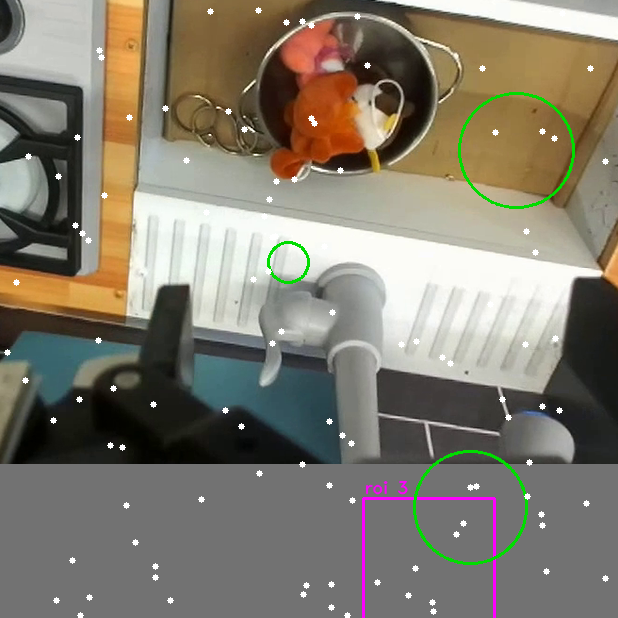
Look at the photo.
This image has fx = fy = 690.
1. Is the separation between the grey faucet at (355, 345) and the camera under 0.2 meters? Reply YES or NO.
NO
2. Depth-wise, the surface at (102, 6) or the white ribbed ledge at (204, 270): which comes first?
surface at (102, 6)
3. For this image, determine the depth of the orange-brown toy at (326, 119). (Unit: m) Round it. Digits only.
0.45
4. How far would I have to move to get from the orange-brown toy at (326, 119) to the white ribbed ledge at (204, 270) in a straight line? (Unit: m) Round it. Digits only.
0.14
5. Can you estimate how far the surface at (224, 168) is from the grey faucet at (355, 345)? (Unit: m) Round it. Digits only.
0.17
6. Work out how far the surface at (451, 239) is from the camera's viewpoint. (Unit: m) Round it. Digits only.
0.48
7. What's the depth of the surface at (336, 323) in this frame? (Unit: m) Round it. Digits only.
0.44
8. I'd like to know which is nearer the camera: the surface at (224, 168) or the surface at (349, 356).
surface at (349, 356)
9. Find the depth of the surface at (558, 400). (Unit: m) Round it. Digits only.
0.52
